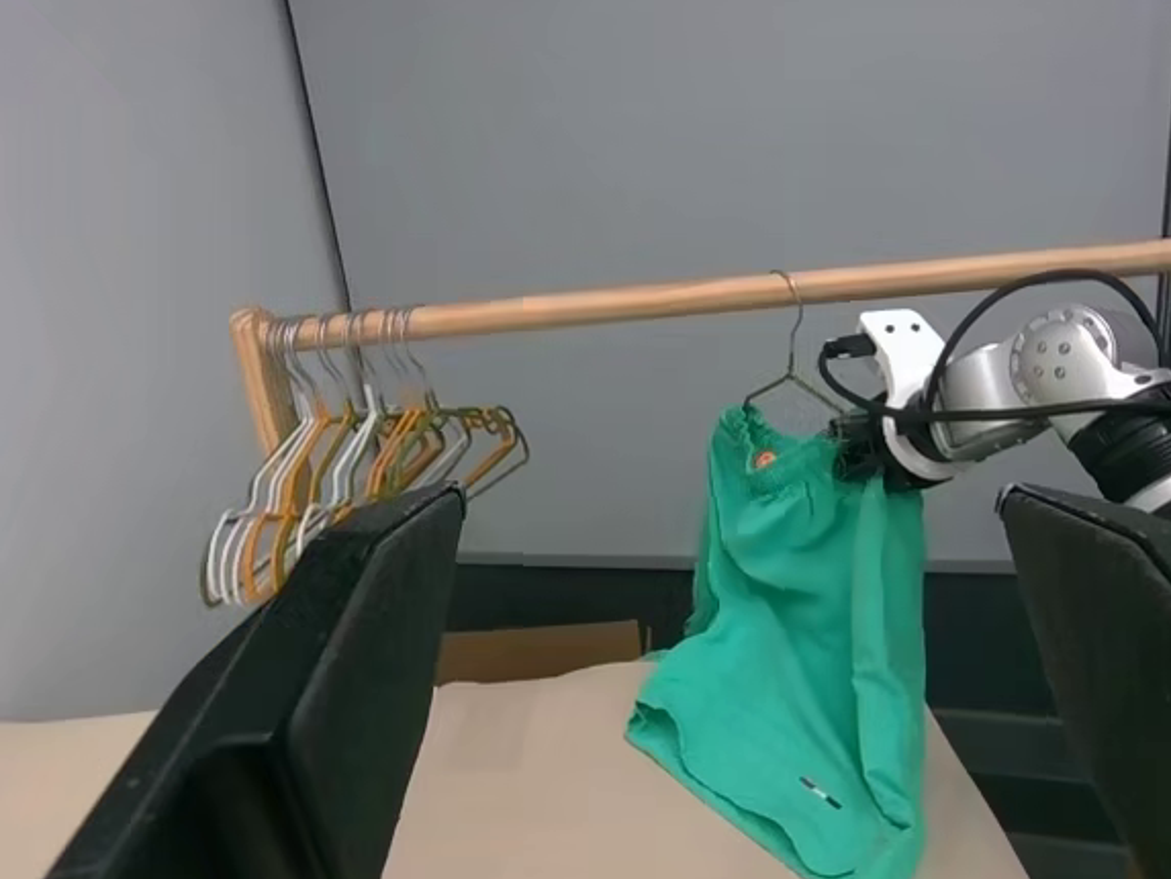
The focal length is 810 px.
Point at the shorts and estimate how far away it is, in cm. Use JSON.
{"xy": [804, 649], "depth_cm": 59.2}
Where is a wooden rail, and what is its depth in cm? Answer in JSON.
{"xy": [734, 297], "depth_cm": 60.0}
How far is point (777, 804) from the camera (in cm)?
50.2
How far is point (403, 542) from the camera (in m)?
0.082
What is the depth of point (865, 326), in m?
0.518
